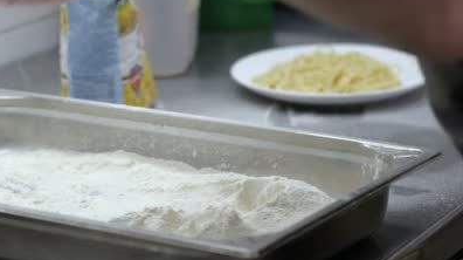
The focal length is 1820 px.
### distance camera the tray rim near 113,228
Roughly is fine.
Approximately 6 feet

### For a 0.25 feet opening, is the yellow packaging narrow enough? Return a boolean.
False

